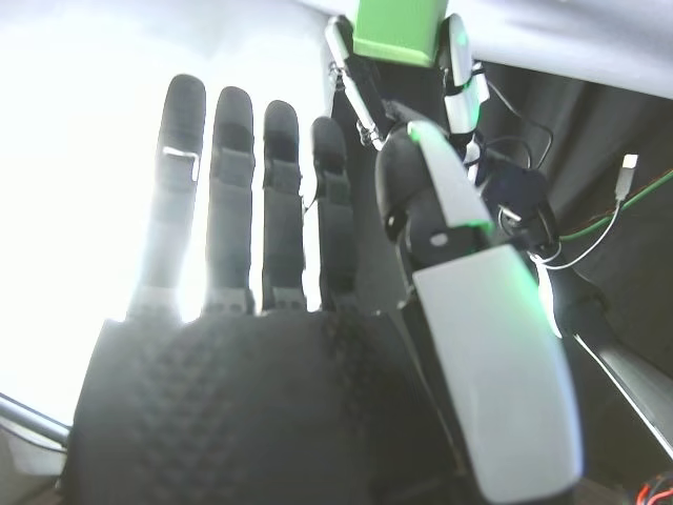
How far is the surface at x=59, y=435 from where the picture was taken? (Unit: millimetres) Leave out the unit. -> 427
